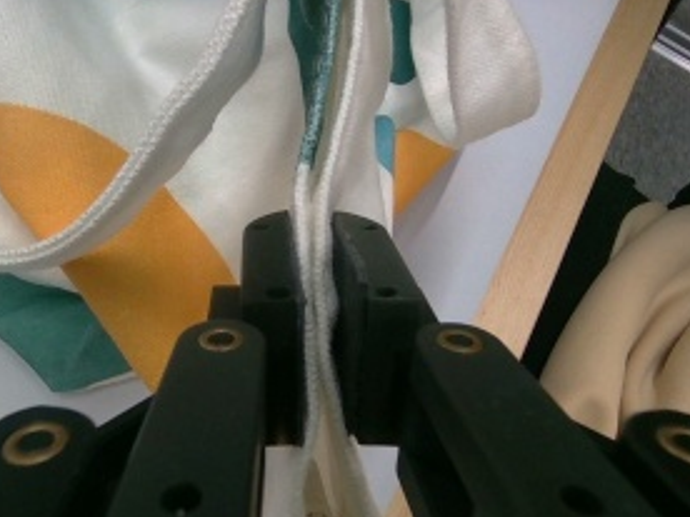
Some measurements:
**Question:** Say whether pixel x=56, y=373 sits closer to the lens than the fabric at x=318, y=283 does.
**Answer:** No

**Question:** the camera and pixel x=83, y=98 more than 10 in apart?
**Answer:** No

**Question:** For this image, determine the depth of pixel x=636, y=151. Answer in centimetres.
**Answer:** 102.0 cm

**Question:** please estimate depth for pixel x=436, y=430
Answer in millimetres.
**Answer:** 70 mm

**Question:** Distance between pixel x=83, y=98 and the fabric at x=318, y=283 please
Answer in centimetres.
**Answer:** 10.9 cm

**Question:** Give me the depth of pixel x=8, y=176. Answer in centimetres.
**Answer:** 14.3 cm

